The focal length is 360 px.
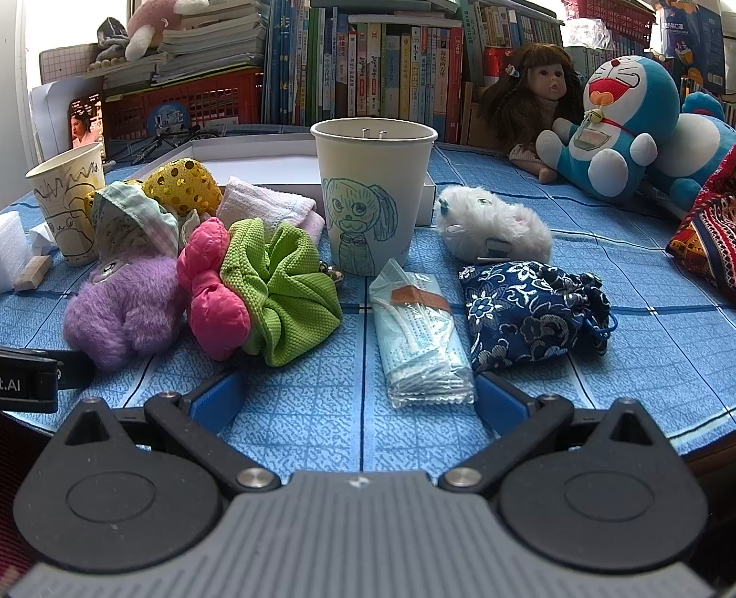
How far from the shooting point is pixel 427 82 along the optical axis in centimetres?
55.8

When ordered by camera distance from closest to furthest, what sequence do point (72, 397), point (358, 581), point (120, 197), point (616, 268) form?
1. point (358, 581)
2. point (72, 397)
3. point (120, 197)
4. point (616, 268)

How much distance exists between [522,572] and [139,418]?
0.297 feet

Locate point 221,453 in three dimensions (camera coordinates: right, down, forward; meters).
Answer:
(-0.029, 0.031, 0.063)

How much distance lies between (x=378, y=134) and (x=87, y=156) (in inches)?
8.74

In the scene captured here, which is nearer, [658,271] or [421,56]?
[658,271]

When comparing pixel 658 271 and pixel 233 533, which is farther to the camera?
pixel 658 271

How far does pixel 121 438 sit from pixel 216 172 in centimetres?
40.7

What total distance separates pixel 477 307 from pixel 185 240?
0.568ft

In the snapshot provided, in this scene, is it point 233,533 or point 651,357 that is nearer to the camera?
point 233,533

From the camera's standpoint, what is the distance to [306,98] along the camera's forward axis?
563 mm

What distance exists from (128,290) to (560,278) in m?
0.229

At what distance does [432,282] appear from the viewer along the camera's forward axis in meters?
0.200

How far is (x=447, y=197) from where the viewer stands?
9.03 inches

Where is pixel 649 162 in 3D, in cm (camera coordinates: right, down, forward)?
(33.3, -15.7, 29.8)

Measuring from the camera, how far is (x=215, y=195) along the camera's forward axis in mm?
224

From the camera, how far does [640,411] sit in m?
0.069

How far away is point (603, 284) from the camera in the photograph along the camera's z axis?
229 mm

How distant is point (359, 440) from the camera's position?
5.20 inches

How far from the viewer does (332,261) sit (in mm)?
236

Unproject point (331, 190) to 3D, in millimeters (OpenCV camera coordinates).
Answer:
(-22, -63, 201)

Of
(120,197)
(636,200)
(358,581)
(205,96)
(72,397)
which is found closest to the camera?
(358,581)

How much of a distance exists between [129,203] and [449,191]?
206mm
